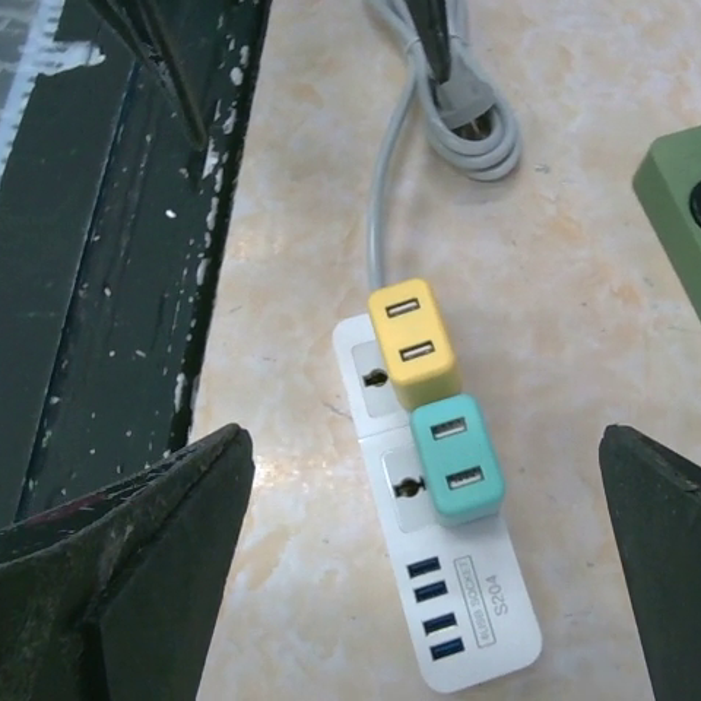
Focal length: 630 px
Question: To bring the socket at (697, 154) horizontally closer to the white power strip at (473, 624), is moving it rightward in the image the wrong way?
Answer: Yes.

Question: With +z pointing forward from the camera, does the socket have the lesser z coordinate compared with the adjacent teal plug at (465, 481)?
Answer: No.

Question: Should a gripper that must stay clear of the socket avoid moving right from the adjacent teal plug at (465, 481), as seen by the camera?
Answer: Yes.

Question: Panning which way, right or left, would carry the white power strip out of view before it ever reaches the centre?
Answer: Left.

